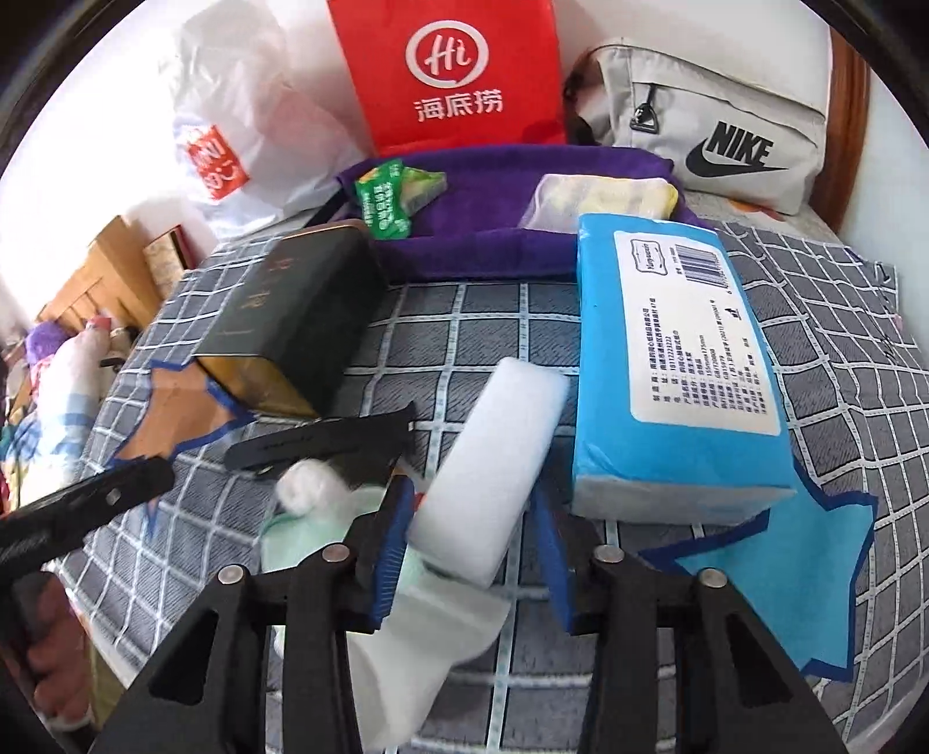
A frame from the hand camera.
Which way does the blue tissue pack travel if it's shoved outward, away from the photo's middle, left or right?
Right
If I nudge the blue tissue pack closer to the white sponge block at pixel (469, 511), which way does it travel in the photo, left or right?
Left
